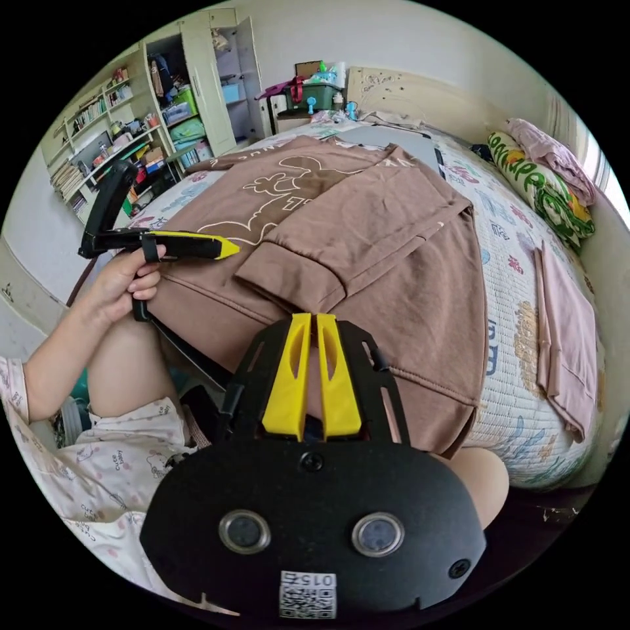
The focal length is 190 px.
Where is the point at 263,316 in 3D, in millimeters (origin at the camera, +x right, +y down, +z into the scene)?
(-76, -7, 266)

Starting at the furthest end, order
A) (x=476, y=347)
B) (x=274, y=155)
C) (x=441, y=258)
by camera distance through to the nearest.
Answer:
(x=274, y=155)
(x=441, y=258)
(x=476, y=347)

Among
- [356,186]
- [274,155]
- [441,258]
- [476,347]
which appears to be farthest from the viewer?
[274,155]

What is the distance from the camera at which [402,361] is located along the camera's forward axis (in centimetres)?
23.0

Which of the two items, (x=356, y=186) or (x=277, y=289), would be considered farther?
(x=356, y=186)

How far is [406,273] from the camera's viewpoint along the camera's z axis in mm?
287

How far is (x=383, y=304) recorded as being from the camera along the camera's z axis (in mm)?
268

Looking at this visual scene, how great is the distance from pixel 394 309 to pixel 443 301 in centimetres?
9.7

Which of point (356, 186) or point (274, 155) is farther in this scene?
point (274, 155)

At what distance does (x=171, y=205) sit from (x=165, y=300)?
587 millimetres

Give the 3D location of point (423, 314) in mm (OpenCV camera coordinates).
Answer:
(166, -11, 257)

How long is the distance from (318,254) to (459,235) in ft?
1.19

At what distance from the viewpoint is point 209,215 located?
1.353 ft

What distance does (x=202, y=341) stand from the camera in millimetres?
257

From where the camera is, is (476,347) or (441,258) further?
(441,258)

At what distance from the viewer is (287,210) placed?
38.6 cm

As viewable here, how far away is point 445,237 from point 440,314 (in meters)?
0.22

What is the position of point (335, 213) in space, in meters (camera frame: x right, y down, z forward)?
(0.043, -0.230, 0.359)

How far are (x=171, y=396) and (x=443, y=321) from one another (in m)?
0.65

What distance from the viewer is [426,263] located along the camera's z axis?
11.42 inches

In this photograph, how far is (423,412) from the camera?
0.665ft

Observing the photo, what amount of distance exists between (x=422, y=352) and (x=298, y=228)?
0.988 ft

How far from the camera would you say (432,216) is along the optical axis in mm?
331
